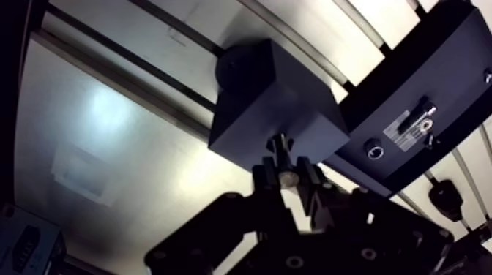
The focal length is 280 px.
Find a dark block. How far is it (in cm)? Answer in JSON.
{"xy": [271, 95], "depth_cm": 17.2}
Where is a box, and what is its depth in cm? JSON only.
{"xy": [23, 244], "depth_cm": 36.3}
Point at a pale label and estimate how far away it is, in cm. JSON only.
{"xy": [401, 130], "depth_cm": 25.3}
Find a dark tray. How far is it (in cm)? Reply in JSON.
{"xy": [446, 58], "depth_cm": 20.2}
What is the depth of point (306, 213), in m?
0.151
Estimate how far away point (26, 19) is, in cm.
18.4
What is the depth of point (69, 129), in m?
0.272
